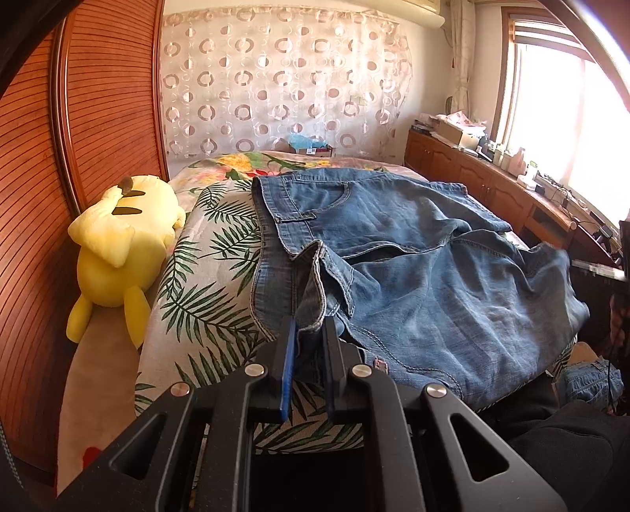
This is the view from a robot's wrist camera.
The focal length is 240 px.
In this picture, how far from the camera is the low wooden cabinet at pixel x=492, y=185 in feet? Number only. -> 3.9
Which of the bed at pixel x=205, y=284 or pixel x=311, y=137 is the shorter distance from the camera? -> bed at pixel x=205, y=284
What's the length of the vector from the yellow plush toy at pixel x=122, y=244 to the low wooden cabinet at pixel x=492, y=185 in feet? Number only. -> 6.0
